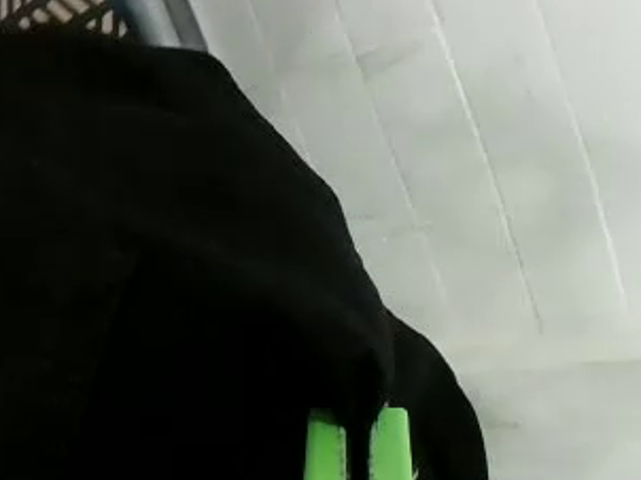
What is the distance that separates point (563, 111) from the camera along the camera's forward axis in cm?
133.6

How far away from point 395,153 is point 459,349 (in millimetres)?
469

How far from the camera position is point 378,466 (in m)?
0.13

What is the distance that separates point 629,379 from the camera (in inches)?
58.66

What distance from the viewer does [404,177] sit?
1.58 m

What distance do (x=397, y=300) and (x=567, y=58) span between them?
0.69 metres

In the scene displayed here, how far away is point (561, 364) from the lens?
5.145 ft

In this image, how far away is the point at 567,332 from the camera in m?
1.53

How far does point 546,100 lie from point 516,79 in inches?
2.67

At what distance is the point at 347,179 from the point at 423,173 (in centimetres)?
18.6

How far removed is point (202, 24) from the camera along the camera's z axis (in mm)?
1687

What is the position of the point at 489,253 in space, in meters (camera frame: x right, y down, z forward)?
(0.346, 0.029, 1.550)

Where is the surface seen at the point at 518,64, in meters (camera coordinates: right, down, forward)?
(0.362, -0.319, 1.344)

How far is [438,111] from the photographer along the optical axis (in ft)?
4.83

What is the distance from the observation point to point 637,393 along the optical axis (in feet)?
4.89

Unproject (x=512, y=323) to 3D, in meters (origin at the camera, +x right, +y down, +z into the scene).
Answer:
(0.407, 0.180, 1.591)
